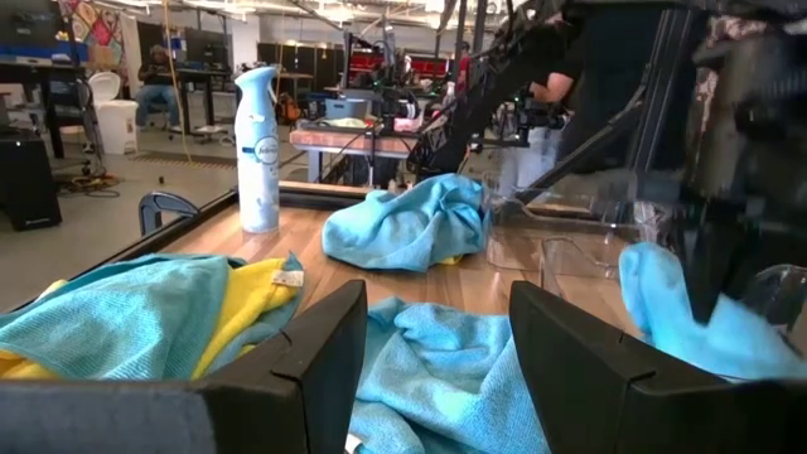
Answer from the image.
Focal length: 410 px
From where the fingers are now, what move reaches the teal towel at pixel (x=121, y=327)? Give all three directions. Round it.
left by 21 centimeters, down by 10 centimeters and forward by 14 centimeters

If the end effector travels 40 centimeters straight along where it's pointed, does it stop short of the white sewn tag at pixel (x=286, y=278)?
no

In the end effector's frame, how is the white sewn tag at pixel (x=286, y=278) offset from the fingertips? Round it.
left by 14 centimeters, down by 14 centimeters and forward by 29 centimeters

